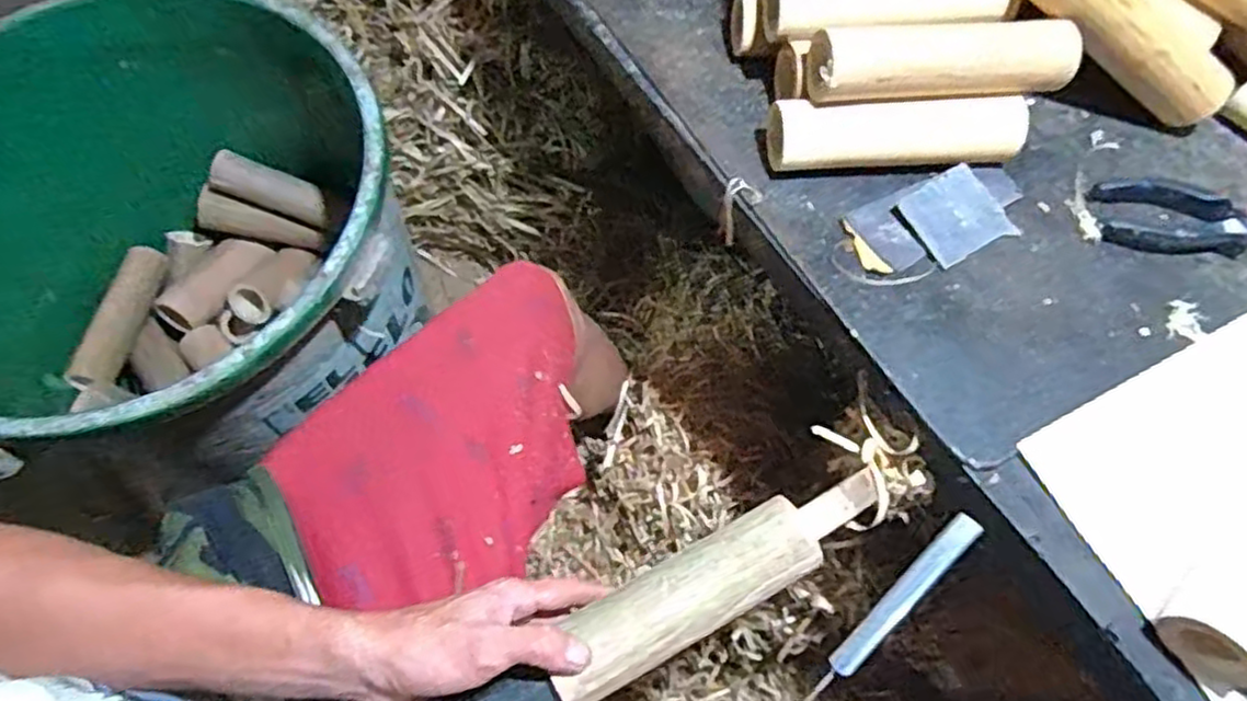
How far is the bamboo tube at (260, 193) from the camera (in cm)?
90.5
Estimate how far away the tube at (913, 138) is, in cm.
55.0
